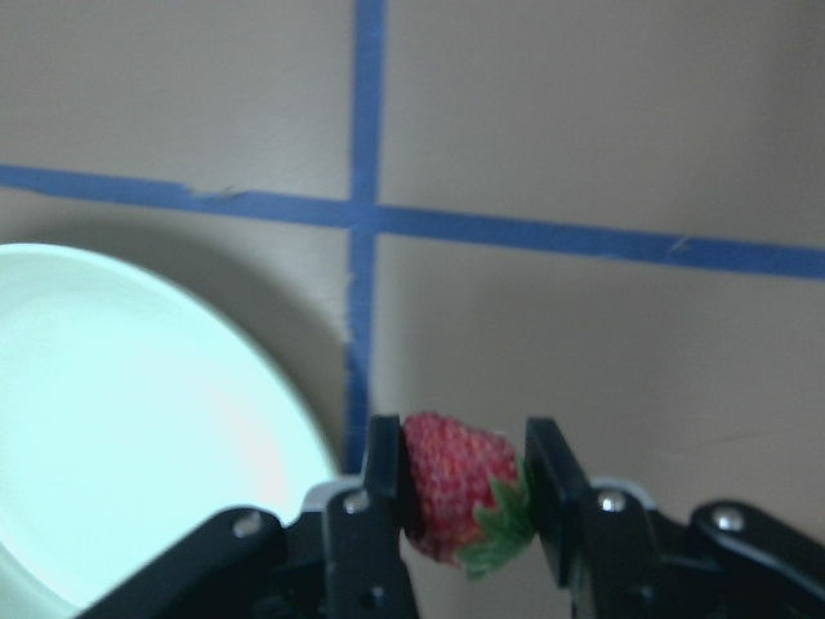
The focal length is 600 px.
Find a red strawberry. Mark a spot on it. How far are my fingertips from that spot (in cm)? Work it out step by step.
Where the fingertips would meet: at (466, 453), depth ≈ 15.9 cm
Red strawberry: at (465, 470), depth ≈ 12.6 cm
Forward = object depth − fingertip depth = 12.6 − 15.9 = -3.3 cm
Right of the fingertips ≈ -0.2 cm
Down from the fingertips ≈ -0.5 cm
Distance = √(forward² + right² + down²) = √((-3.3)² + (-0.2)² + (-0.5)²) = 3.3 cm
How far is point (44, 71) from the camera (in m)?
0.204
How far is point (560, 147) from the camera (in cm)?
18.3
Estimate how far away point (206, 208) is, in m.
0.209
